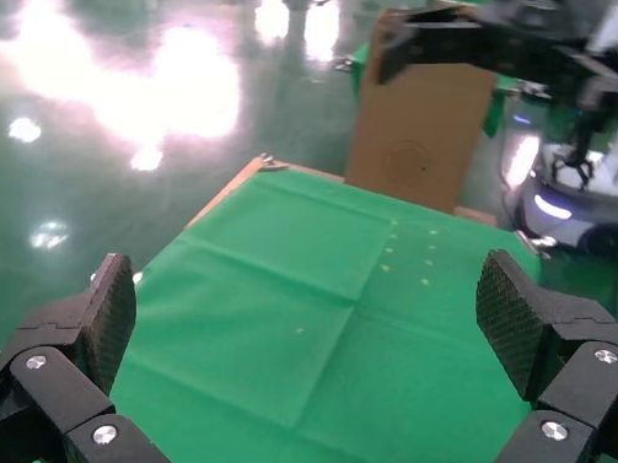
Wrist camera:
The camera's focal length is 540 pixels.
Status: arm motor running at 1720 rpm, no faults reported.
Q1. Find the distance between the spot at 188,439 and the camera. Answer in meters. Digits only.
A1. 0.598

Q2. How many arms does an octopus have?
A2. An octopus has eight arms.

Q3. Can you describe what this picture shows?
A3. A robot gripper's two open black fingers are over a creased green cloth, with a brown cardboard piece, some dark equipment and a shiny green floor behind it.

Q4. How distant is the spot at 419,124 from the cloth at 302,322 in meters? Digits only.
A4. 1.128

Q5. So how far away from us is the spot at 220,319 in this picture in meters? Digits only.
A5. 0.760

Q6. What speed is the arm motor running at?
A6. The arm motor is running at 1720 rpm.

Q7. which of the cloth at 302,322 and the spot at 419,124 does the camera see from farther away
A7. spot at 419,124

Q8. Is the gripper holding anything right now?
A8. No, nothing

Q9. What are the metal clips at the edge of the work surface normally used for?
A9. Clips like these are normally used to hold material firmly in place.

